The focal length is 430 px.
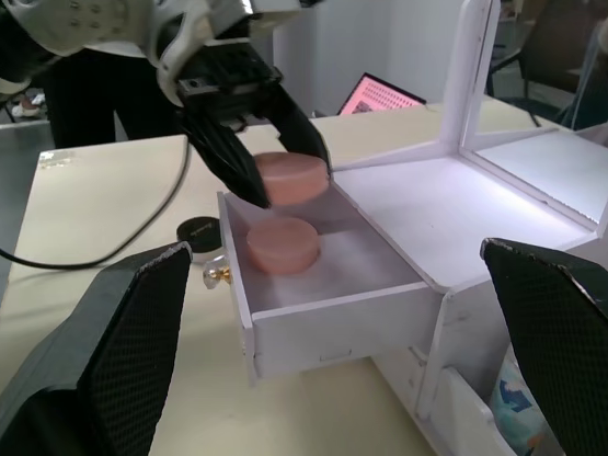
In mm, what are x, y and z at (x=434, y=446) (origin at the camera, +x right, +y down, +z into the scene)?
(75, 126, 252)

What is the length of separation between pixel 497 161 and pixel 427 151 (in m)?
0.054

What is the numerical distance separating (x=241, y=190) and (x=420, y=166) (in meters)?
0.162

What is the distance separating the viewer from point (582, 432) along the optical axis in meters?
0.070

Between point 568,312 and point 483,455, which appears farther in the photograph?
point 483,455

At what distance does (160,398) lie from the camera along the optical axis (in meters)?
0.078

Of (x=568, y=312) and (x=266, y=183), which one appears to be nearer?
(x=568, y=312)

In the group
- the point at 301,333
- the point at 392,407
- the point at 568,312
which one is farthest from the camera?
the point at 392,407

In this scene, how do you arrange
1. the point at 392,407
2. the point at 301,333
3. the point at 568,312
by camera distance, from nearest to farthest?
the point at 568,312 < the point at 301,333 < the point at 392,407

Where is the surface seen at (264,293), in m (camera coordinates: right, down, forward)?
(-0.026, 0.042, 0.278)

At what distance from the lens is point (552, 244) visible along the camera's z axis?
0.255 meters

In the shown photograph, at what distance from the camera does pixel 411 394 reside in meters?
0.269

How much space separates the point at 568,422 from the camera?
0.073 m

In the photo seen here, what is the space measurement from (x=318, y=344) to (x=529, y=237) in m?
0.145

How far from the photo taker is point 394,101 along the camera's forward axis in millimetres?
1188

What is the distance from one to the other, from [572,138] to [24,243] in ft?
1.787

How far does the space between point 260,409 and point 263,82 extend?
0.687 feet

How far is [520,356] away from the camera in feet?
0.291

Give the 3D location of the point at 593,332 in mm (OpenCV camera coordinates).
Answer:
(45, 16, 67)

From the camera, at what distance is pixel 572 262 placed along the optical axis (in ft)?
0.258

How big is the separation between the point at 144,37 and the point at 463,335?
0.261 meters

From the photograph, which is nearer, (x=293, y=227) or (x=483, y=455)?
(x=483, y=455)

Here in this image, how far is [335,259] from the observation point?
12.23 inches
